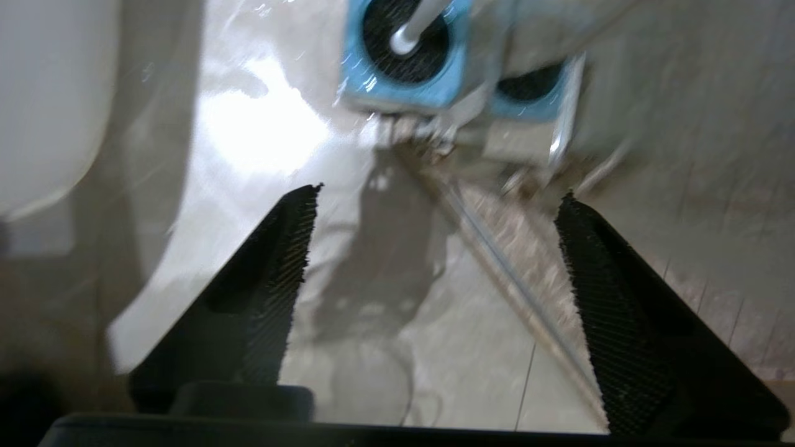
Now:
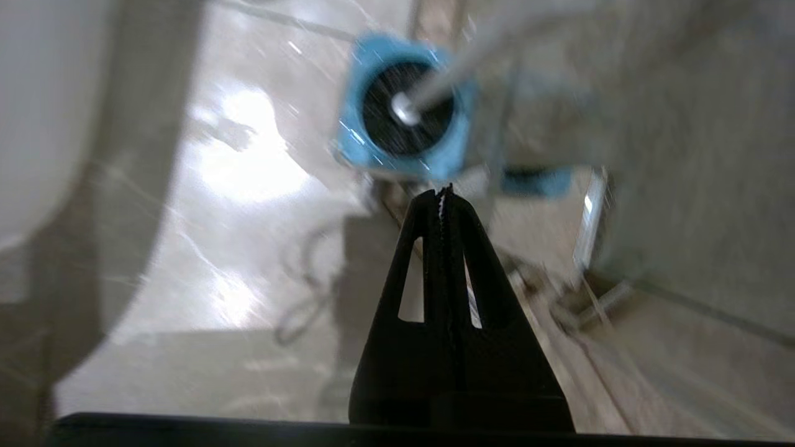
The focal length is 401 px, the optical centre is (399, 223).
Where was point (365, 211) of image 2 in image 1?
[375, 153]
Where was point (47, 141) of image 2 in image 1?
[74, 101]
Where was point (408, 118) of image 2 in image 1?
[409, 45]
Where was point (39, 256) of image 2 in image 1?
[80, 210]
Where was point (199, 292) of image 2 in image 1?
[226, 236]
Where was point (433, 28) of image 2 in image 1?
out of view
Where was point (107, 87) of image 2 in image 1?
[122, 46]
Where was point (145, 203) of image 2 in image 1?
[168, 156]
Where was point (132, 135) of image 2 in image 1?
[150, 92]
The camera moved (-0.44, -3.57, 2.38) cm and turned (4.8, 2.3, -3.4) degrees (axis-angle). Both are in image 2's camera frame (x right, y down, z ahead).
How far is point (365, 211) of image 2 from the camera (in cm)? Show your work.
In image 1: (375, 153)
Lens distortion: small
Without the rotation = (375, 153) rotated by (-4.8, -2.3, 3.4) degrees = (362, 185)
Shift in y = 185 − 211 = -26 px
Pixels from centre = 185 − 223 = -38 px
Depth = (focal length × move down − pixels from centre × move ahead) ÷ shift = (401 × (-3.57) − (-38) × 2.38) ÷ (-26) = (-1431.57 − (-90.44)) ÷ (-26) = -1341.13 ÷ (-26) = 51.6 cm
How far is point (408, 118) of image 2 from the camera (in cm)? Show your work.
In image 1: (409, 45)
Lens distortion: small
Without the rotation = (409, 45) rotated by (-4.8, -2.3, 3.4) degrees = (402, 84)
Shift in y = 84 − 118 = -34 px
Pixels from centre = 84 − 223 = -139 px
Depth = (focal length × move down − pixels from centre × move ahead) ÷ shift = (401 × (-3.57) − (-139) × 2.38) ÷ (-34) = (-1431.57 − (-330.82)) ÷ (-34) = -1100.75 ÷ (-34) = 32.4 cm
